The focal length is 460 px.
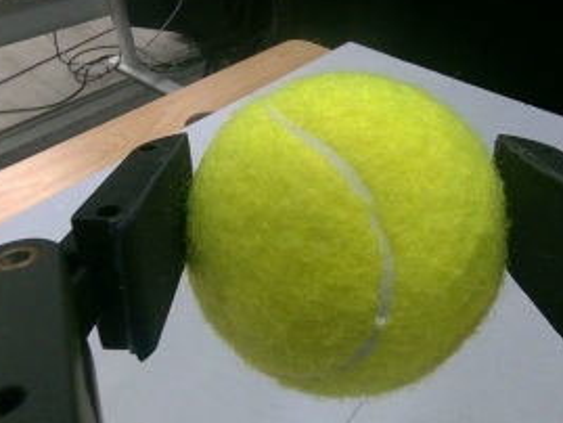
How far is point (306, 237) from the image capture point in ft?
0.266

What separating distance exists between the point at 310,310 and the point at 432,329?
23 mm

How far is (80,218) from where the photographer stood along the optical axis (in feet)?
0.253

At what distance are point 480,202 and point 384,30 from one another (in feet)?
4.793

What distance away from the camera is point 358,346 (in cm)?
8.3

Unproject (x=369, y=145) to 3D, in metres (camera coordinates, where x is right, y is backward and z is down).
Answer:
(0.016, -0.082, -0.012)

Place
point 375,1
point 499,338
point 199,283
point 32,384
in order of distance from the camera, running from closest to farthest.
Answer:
point 32,384 < point 199,283 < point 499,338 < point 375,1

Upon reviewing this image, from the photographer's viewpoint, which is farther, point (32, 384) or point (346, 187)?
point (346, 187)

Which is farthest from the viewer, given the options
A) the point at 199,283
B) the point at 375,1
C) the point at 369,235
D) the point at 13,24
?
the point at 13,24

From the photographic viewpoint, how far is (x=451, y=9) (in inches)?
45.20

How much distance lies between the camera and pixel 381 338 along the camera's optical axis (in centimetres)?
8.2

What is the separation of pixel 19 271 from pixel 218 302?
0.121 ft

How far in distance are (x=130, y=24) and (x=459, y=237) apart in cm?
207.7

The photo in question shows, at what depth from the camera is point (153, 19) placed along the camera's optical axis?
2.015m

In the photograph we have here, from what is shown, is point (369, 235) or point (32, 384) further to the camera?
point (369, 235)

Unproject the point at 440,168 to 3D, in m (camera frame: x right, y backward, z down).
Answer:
(0.030, -0.083, -0.008)

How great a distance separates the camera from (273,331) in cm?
8.8

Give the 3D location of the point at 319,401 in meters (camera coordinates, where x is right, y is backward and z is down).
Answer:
(0.022, -0.257, 0.107)

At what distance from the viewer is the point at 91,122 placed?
5.775 feet

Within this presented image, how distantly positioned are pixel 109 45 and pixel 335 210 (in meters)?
2.520

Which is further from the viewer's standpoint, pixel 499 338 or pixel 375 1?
pixel 375 1

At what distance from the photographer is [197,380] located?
10.58 inches

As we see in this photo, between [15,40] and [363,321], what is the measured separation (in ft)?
6.259
